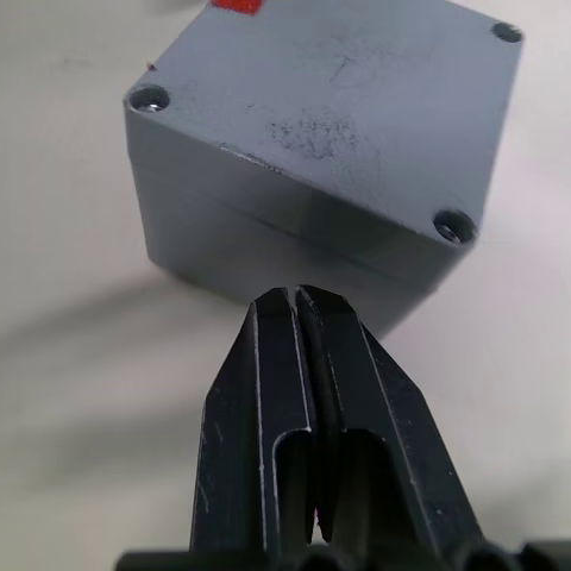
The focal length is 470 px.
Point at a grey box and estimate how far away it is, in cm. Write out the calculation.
Pixel: (314, 137)
Endpoints: (125, 104), (488, 181)
Apparent span = √((488 − 125)² + (181 − 104)²) = 371 px
Physical span ≈ 7.1 cm
Distance from the camera = focal length × physical span ÷ apparent span = 470 × 7.1 ÷ 371 = 9.0 cm
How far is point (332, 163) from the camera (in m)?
0.09
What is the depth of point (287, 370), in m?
0.07
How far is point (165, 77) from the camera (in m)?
0.09
